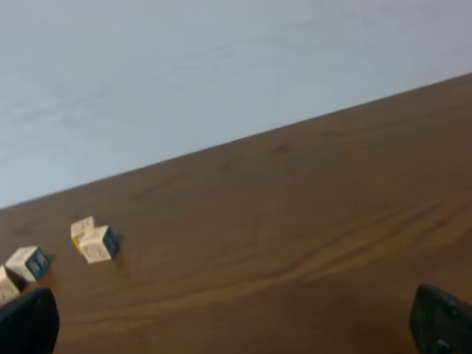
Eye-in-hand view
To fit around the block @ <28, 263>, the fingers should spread 43 mm.
